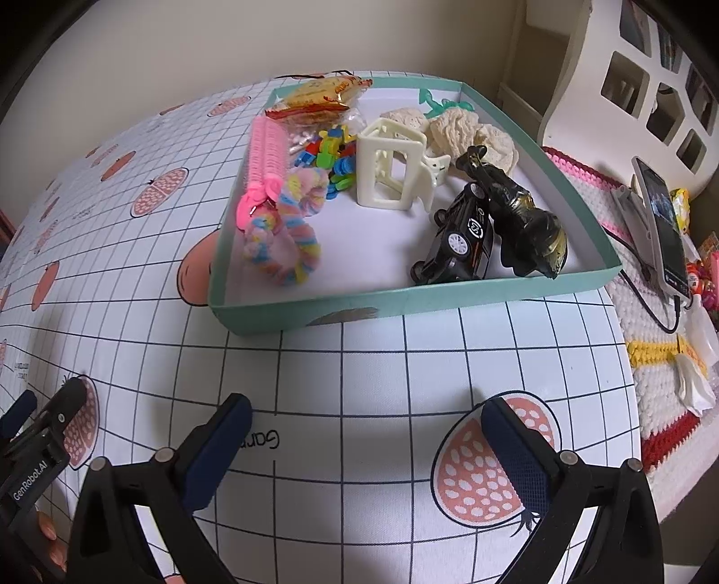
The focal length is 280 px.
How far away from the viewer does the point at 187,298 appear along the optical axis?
0.132 meters

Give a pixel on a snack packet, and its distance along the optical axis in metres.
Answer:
[321, 94], 0.132 metres

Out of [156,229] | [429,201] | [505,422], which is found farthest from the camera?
[156,229]

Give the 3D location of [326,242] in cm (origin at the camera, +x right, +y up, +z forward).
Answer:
(-2.1, 4.0, 14.5)

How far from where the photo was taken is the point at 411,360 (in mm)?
119

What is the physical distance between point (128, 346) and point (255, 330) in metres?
0.091

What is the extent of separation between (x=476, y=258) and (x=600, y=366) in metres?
0.104

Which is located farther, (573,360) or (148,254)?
(148,254)

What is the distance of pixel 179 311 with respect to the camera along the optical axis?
0.129 meters

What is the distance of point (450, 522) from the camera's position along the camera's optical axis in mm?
87

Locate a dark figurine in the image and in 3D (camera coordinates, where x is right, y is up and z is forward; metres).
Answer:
(521, 215), at (0.069, 0.045, 0.102)

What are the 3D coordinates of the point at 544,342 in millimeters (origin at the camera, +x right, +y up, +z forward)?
(94, -13, 122)

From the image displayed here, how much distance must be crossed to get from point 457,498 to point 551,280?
0.107m

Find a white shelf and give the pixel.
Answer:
[629, 72]

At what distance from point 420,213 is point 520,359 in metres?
0.100

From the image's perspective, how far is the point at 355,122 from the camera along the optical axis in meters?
0.172

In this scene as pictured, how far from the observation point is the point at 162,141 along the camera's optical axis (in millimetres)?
244

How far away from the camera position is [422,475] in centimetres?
9.7

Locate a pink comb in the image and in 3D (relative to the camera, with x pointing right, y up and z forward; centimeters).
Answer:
(267, 155), at (-5.6, 9.3, 13.2)

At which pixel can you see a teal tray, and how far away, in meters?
[404, 303], 0.113 meters

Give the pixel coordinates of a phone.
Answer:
(661, 224)

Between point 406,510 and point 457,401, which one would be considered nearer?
point 406,510

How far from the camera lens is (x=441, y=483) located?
0.095m
